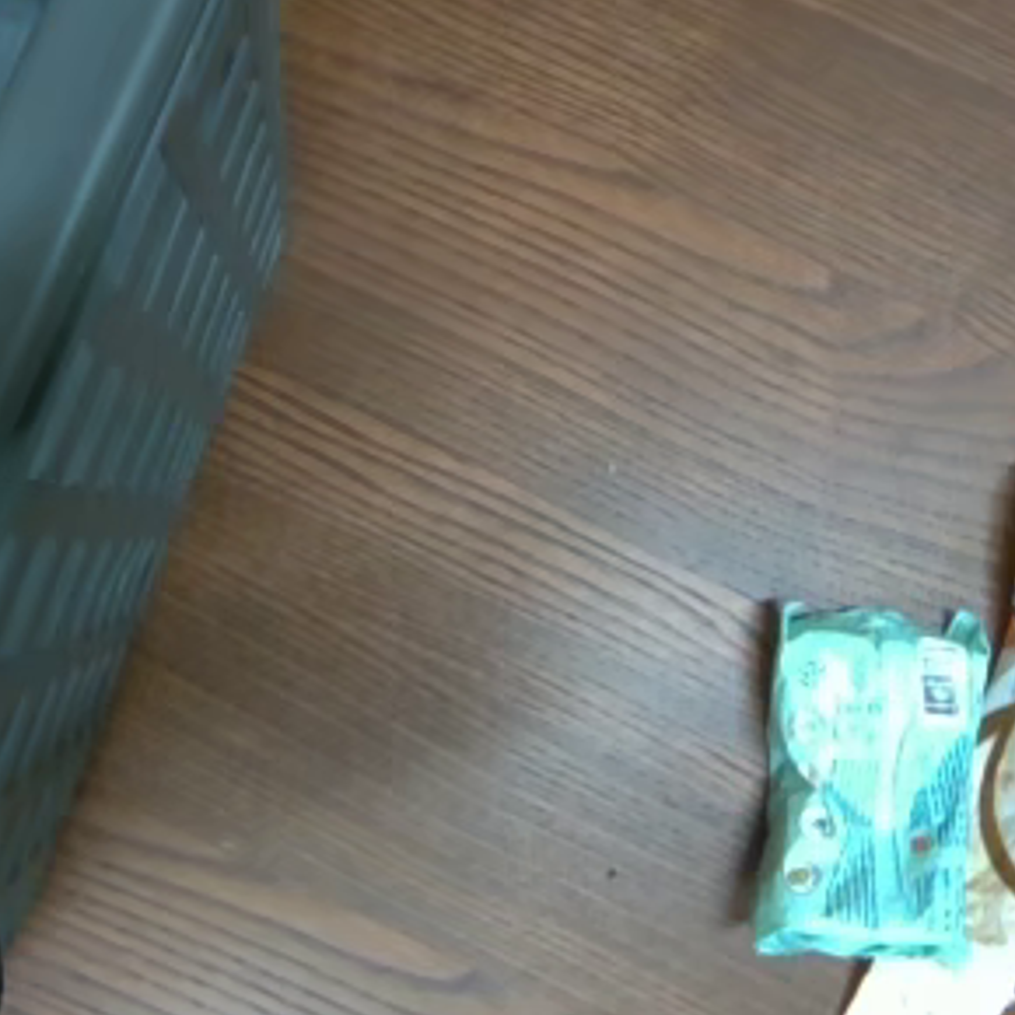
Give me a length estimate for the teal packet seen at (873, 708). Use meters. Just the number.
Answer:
0.117
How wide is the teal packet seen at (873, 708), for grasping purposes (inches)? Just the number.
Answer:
2.7
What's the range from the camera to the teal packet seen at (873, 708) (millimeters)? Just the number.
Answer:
389
